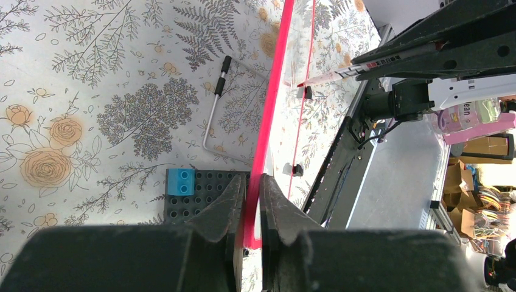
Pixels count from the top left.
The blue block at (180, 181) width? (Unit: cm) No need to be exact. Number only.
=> 3
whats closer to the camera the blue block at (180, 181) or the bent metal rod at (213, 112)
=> blue block
